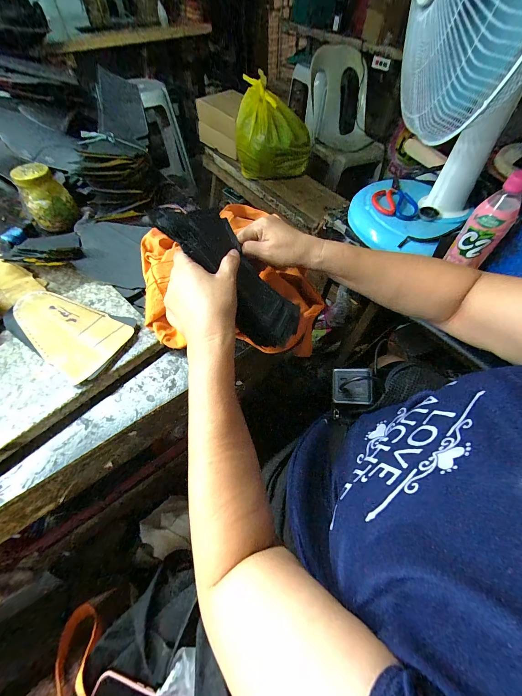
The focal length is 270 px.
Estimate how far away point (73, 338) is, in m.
0.34
